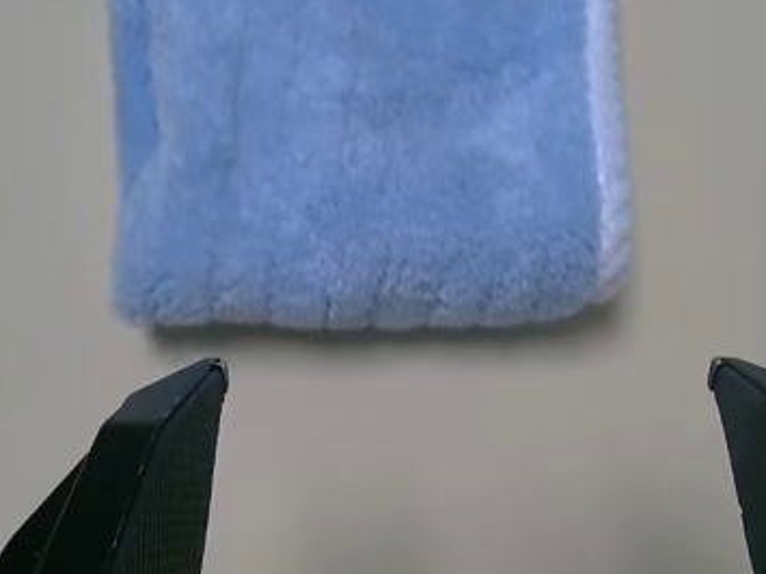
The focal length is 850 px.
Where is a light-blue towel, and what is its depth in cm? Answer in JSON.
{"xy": [363, 11], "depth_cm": 21.7}
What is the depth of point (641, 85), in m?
0.225
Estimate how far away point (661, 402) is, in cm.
21.6
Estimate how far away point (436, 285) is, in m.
0.201
